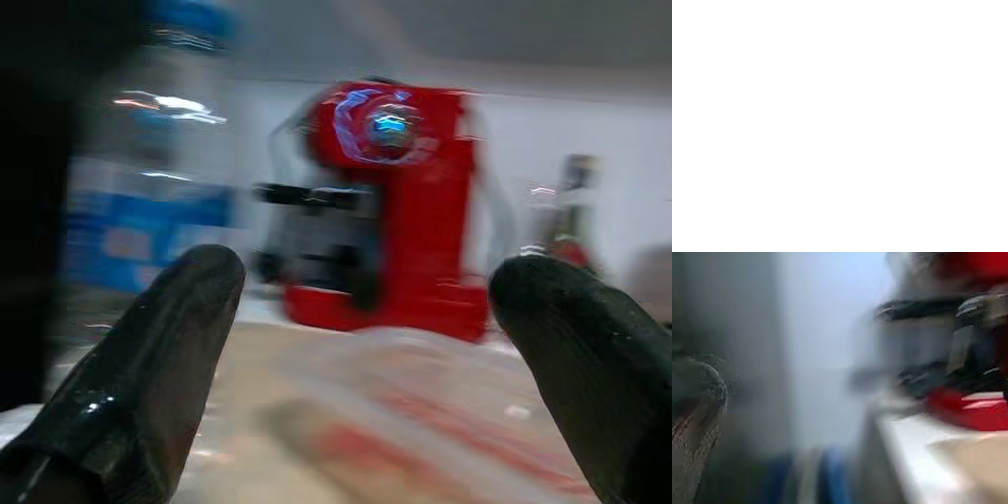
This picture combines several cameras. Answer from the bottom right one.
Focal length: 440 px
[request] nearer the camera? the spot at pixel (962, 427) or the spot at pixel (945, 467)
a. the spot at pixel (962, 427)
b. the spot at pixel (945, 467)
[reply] b. the spot at pixel (945, 467)
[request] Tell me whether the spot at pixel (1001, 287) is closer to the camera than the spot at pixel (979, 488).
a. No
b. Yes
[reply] a. No
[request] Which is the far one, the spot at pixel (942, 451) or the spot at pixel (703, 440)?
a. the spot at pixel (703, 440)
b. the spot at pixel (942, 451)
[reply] b. the spot at pixel (942, 451)
